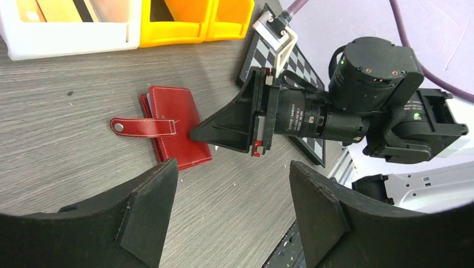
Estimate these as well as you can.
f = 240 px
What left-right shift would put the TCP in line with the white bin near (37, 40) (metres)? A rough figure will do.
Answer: 0.16 m to the left
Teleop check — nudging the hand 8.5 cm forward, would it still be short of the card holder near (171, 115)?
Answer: yes
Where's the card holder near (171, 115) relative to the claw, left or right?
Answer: left
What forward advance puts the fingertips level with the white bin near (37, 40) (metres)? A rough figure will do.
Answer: approx. 0.11 m
